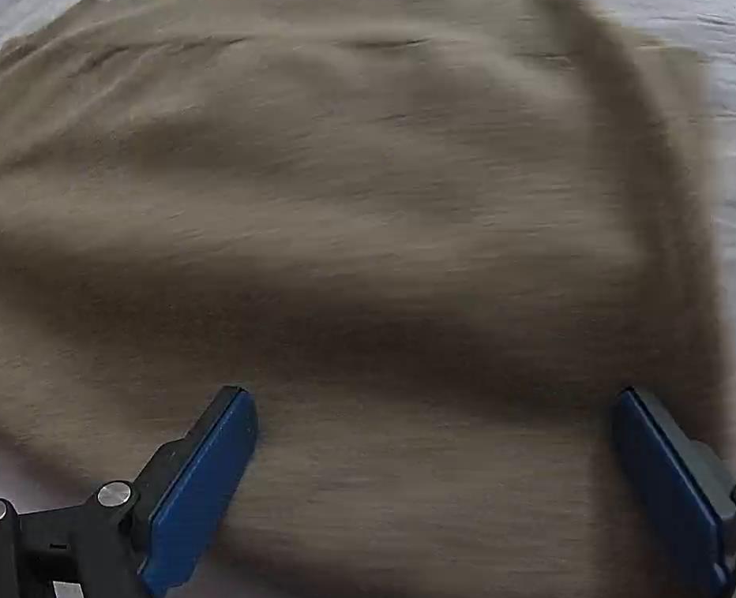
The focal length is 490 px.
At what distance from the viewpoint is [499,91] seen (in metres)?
0.17

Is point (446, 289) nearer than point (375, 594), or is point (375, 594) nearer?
point (375, 594)

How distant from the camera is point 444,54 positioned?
182mm

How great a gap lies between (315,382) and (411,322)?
0.03 meters

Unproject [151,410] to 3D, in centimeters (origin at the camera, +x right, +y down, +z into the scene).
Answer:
(-6.1, 3.2, 12.5)

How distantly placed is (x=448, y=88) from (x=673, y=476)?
0.15m

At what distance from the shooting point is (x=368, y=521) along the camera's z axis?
0.10 metres

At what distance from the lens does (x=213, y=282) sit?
0.14 meters

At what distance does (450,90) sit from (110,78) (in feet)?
0.56

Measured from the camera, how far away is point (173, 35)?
21.6 centimetres

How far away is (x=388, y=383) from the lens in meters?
0.12

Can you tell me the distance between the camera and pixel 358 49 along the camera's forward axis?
0.627 feet

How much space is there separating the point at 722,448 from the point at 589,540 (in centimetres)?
4.6

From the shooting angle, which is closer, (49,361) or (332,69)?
(49,361)

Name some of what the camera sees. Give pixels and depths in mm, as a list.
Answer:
- sweater (327, 237): 140 mm

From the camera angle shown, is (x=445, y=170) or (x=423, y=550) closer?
(x=423, y=550)

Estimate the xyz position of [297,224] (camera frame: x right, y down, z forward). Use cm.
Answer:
(-2.1, -2.2, 14.4)

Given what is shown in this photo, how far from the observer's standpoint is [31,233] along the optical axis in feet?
0.50
